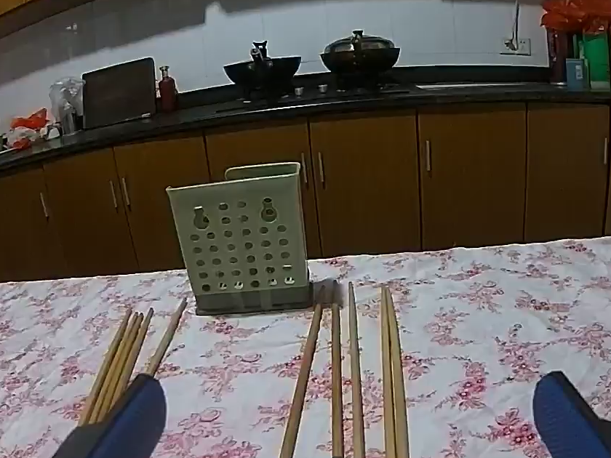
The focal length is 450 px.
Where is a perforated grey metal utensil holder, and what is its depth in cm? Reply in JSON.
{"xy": [242, 225], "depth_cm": 43.7}
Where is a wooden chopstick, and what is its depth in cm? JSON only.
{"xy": [351, 304], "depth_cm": 47.0}
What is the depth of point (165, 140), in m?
1.518
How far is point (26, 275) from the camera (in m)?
1.715
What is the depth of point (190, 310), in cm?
48.4
